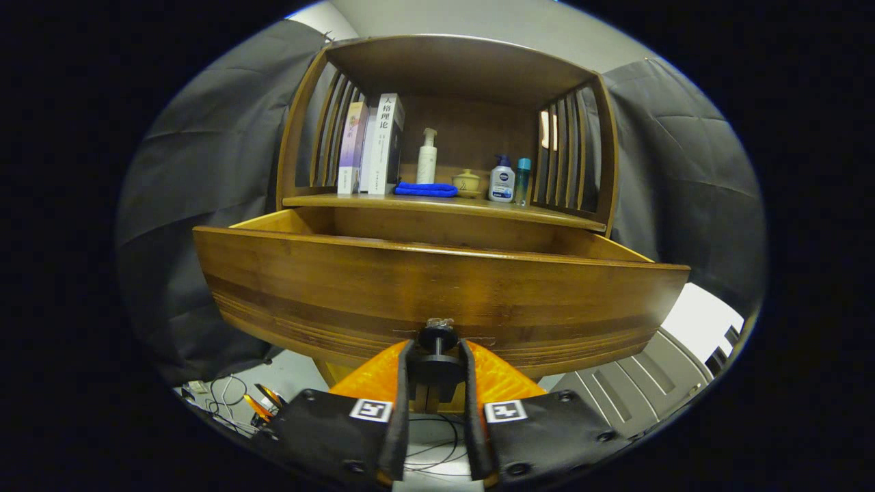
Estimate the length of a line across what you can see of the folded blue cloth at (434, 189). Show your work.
Physical span ≈ 13.2 cm
Opposite edges: (394, 188), (457, 191)
Span in the image = √((457 − 394)² + (191 − 188)²) = 63 px
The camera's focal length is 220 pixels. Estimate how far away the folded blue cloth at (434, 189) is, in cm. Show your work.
Distance = focal length × physical span / span in the image = 220 × 13.2 / 63 = 46.1 cm
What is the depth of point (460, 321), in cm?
15.3
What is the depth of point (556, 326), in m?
0.16
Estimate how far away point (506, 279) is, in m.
0.14
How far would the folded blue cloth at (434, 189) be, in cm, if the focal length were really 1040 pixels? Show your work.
Distance = focal length × physical span / span in the image = 1040 × 13.2 / 63 = 217.9 cm
